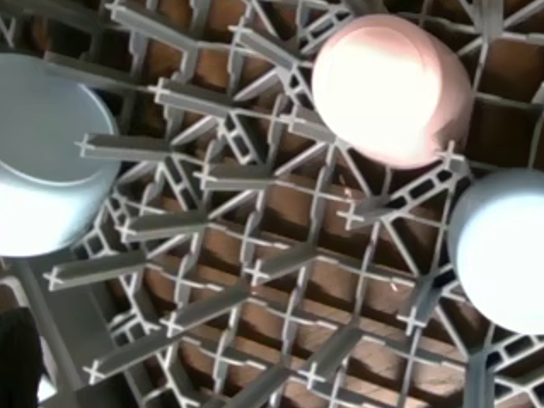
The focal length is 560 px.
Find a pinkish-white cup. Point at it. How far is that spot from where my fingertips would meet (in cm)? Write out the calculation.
Where the fingertips would meet: pixel (328, 352), depth ≈ 9.5 cm
Pinkish-white cup: pixel (389, 77), depth ≈ 23.2 cm
Forward = object depth − fingertip depth = 23.2 − 9.5 = 13.7 cm
Right of the fingertips ≈ 2.6 cm
Down from the fingertips ≈ -6.5 cm
Total distance = √(forward² + right² + down²) = √(13.7² + 2.6² + (-6.5)²) = 15.4 cm
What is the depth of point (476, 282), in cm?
21.8
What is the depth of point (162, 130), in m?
0.379
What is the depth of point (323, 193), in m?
0.324
